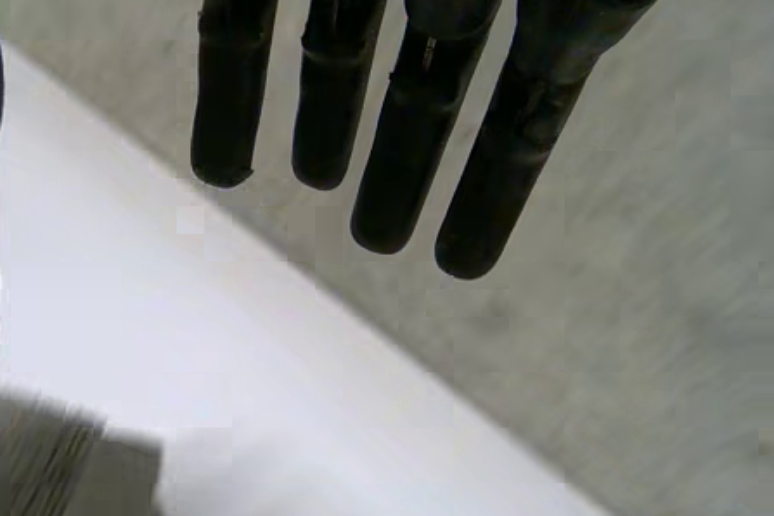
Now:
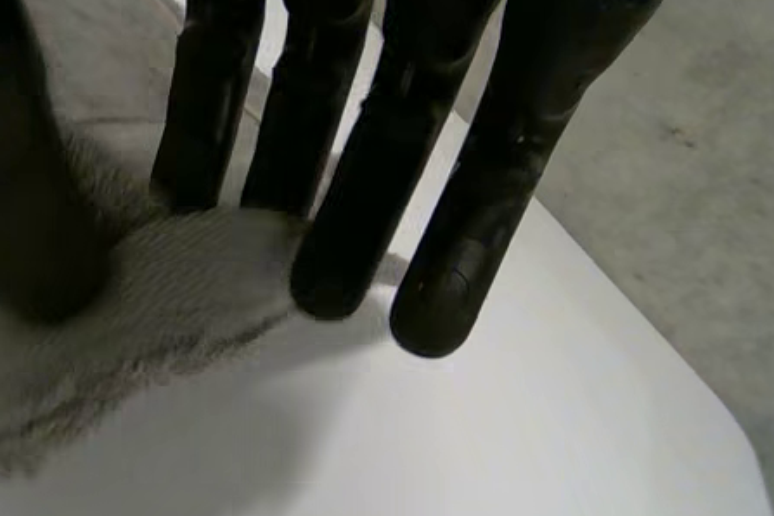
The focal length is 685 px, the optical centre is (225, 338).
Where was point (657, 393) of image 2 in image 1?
out of view
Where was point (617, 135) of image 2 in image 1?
[699, 456]
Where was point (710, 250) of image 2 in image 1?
out of view
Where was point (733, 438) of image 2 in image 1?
out of view
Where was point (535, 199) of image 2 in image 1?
out of view
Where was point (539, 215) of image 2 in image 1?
out of view
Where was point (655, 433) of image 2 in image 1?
out of view
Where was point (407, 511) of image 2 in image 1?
out of view
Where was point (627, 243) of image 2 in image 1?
out of view
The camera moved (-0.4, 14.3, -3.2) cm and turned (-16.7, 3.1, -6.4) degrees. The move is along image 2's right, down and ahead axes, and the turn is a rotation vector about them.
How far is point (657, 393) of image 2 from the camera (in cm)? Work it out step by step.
Same point in image 1: out of view, so can't triangulate
Estimated depth ≈ 45.2 cm
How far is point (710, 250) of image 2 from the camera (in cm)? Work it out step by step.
Same point in image 1: out of view, so can't triangulate
Estimated depth ≈ 55.7 cm
